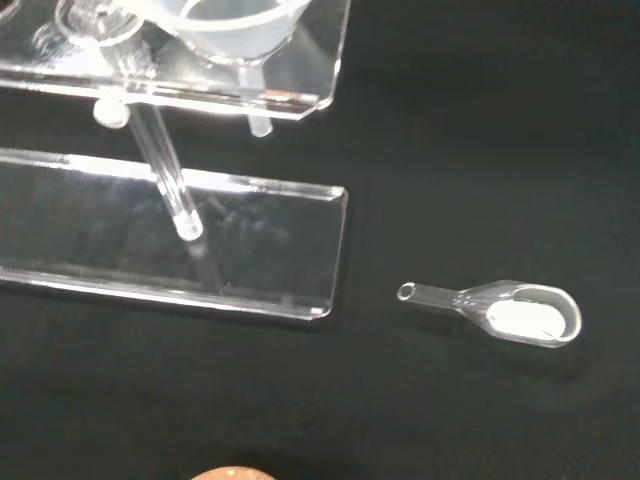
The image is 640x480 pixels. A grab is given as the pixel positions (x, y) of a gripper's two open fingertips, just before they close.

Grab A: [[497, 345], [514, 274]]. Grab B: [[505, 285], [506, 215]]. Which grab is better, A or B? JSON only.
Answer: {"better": "A", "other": "finger_hits_object"}

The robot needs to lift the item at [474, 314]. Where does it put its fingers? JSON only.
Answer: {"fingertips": [[498, 359], [516, 263]]}

